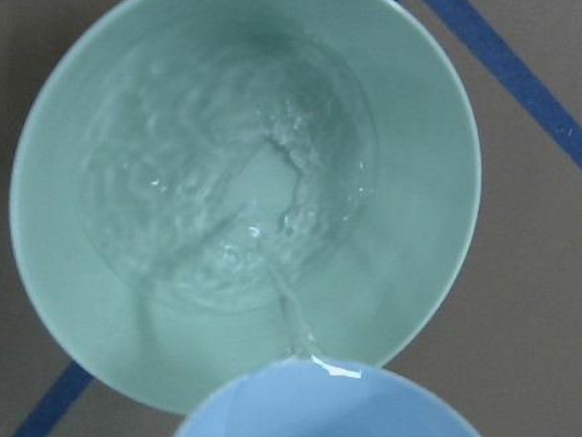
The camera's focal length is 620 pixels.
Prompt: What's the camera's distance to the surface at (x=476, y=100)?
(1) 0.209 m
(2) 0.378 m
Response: (1)

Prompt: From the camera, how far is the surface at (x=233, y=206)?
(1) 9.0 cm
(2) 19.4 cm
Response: (2)

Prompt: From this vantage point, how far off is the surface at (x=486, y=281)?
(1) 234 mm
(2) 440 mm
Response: (1)

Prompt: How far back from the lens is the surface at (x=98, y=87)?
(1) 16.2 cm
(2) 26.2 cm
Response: (1)

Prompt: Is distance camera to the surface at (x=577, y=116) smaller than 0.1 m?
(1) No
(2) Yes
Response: (1)

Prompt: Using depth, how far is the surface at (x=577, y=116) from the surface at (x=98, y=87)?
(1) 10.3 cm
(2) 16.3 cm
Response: (2)

